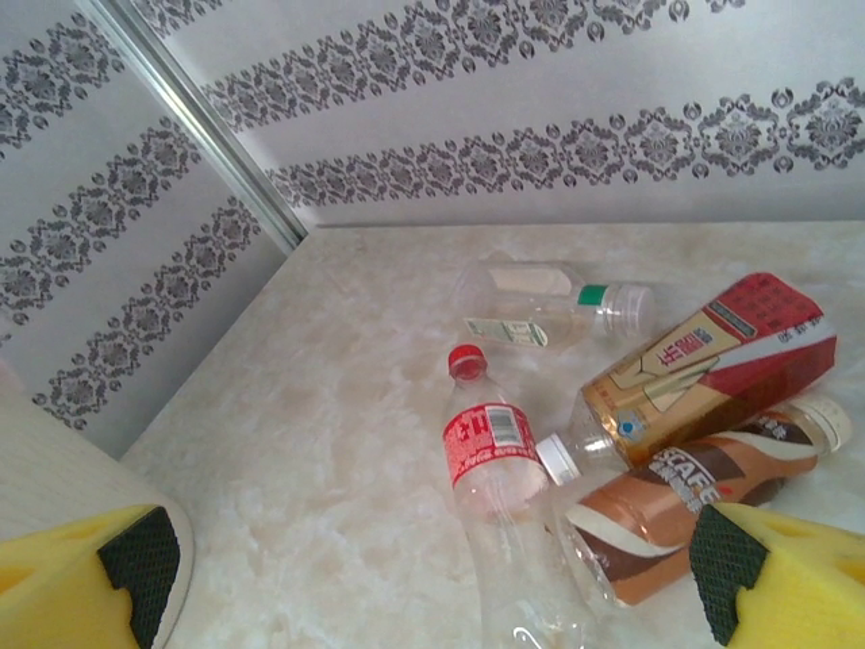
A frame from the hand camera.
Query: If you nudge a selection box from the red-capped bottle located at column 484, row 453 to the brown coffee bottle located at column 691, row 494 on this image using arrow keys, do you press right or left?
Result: right
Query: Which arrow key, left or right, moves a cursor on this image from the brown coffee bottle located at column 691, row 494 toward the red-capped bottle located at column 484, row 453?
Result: left
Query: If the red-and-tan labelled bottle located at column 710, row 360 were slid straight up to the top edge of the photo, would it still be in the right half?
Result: yes
